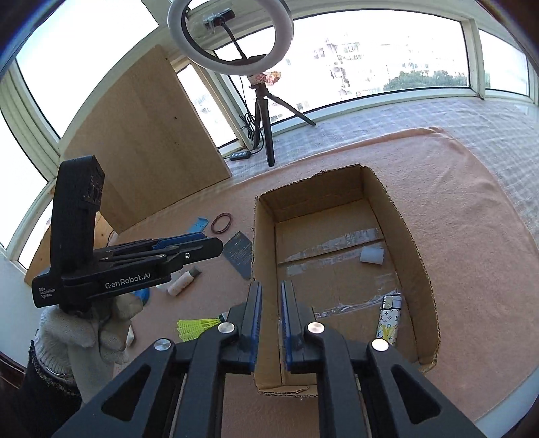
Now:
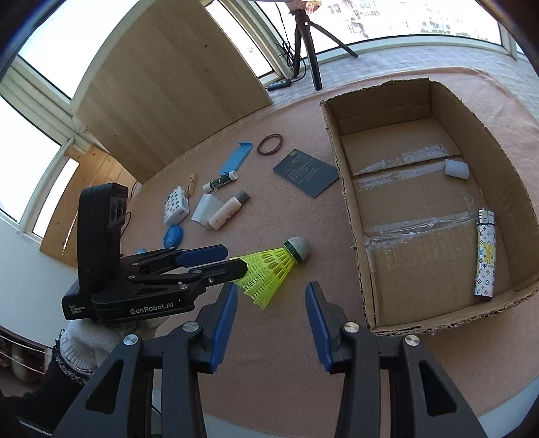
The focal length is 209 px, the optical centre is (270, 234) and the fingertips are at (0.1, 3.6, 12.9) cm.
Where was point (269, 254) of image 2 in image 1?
[206, 321]
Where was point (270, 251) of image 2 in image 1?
[207, 320]
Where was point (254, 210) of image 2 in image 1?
[202, 284]
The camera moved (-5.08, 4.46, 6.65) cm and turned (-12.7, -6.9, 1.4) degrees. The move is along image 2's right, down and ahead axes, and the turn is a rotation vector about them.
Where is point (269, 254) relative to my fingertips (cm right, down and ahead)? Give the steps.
Match in image 1: (206, 321)
Lens distortion: too large to triangulate
Depth ≈ 21.5 cm
Right of the camera = (x - centre x) · depth / focal length = (269 - 270) · 21.5 / 209 = -0.1 cm
Down from the camera = (y - centre y) · depth / focal length = (254 - 234) · 21.5 / 209 = 2.1 cm
From the fingertips = (right, down, depth) - fingertips = (-0.1, 2.1, 21.5) - (0.1, 3.6, 12.9) = (-0.2, -1.5, 8.6) cm
Would closing now pinch that exact spot? no
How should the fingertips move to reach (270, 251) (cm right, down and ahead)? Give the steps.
Match in image 1: (207, 320)
Lens distortion: too large to triangulate
Depth ≈ 21.7 cm
Right of the camera = (x - centre x) · depth / focal length = (270 - 270) · 21.7 / 209 = 0.0 cm
Down from the camera = (y - centre y) · depth / focal length = (251 - 234) · 21.7 / 209 = 1.8 cm
From the fingertips = (right, down, depth) - fingertips = (0.0, 1.8, 21.7) - (0.1, 3.6, 12.9) = (-0.1, -1.8, 8.8) cm
Would closing now pinch that exact spot? no
